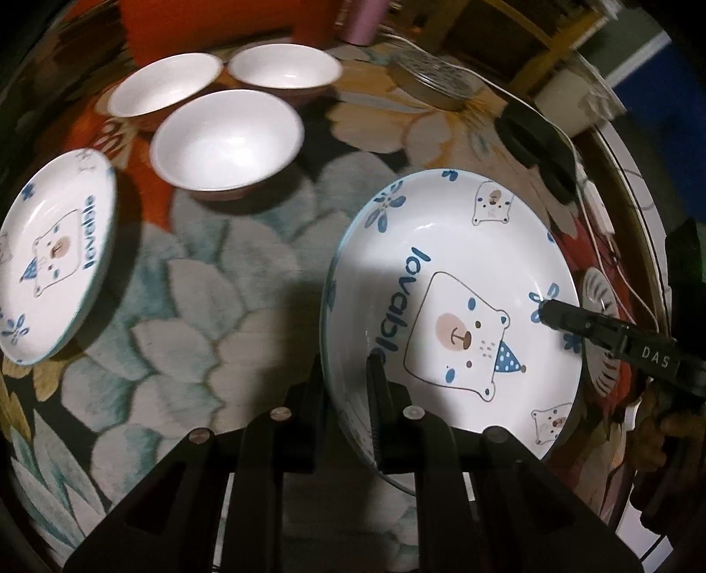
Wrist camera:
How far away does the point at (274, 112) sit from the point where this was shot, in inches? 6.8 inches
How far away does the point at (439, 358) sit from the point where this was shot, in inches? 5.6 inches
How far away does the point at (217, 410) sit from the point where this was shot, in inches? 6.1 inches
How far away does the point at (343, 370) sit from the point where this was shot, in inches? 4.5 inches
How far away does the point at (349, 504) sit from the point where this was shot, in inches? 6.2 inches
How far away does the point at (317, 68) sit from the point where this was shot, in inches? 8.4 inches
